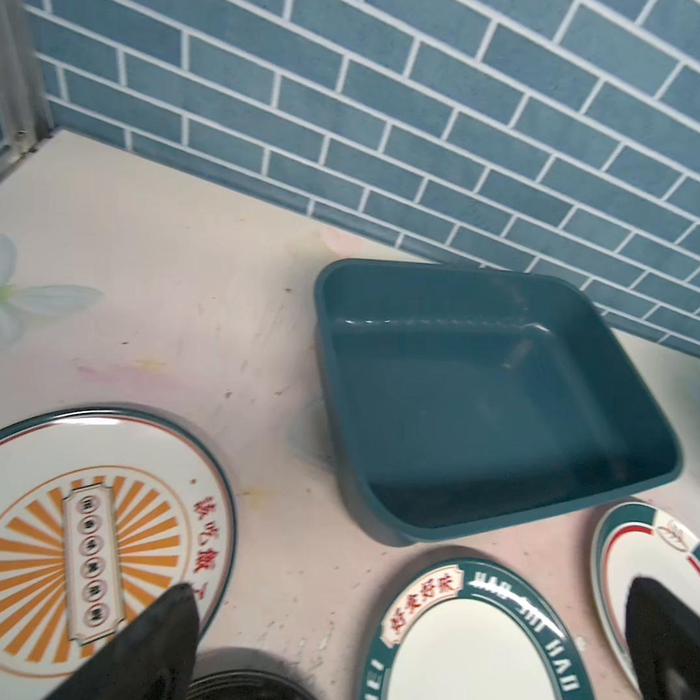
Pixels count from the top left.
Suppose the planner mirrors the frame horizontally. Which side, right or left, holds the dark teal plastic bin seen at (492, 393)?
left
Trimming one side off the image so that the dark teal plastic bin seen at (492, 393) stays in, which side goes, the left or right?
left
